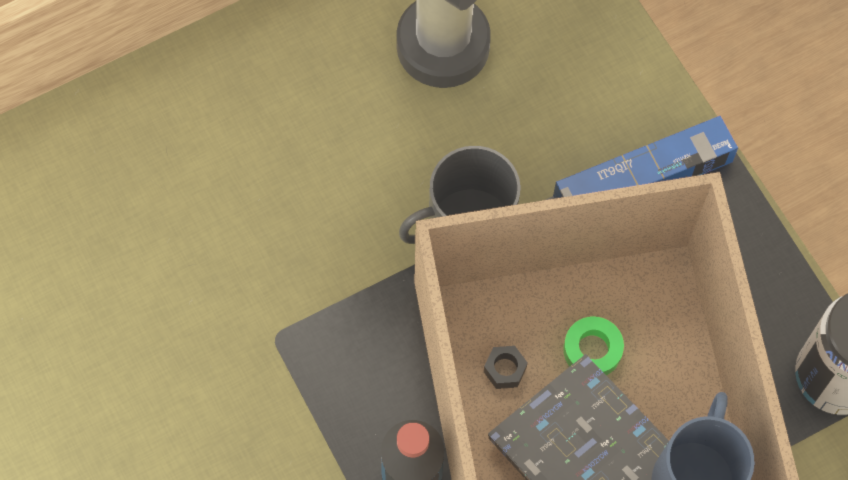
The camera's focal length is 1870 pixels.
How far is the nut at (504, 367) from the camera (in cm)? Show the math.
Actual size ~ 4.8 cm
Edge pixels: (495, 387), (515, 346)
Size in the image = sqrt((515 - 495)**2 + (387 - 346)**2) = 46 px
Depth = focal length * actual size / size in the image = 1870 * 4.8 / 46 = 195.1 cm
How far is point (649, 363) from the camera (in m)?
1.926
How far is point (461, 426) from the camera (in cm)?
172.6
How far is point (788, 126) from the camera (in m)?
3.063
